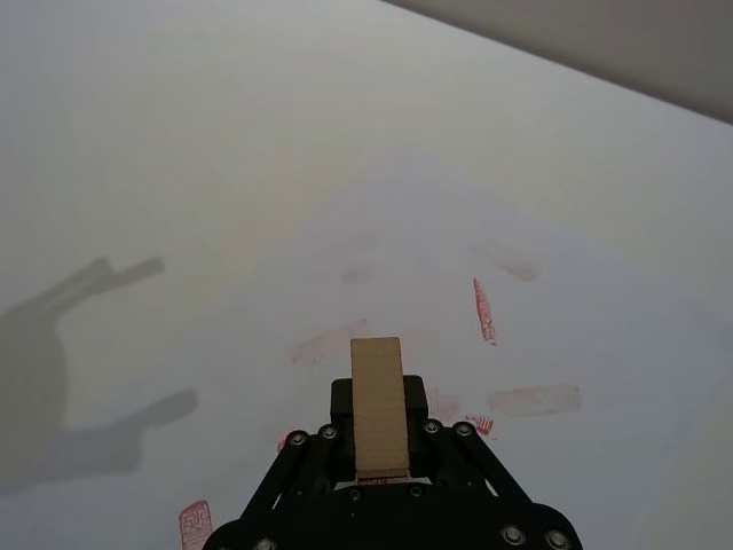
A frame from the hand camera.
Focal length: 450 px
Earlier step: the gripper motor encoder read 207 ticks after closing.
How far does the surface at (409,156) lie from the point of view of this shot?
295 mm
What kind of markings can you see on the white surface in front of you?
There are scattered red ink marks, some faint and smeared and others darker.
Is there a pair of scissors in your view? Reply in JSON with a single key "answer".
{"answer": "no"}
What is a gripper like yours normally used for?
Grasping and holding objects
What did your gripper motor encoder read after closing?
It read 207 ticks after closing.
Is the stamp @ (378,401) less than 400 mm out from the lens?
yes
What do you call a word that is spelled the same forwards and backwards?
A palindrome
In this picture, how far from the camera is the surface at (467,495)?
113 mm
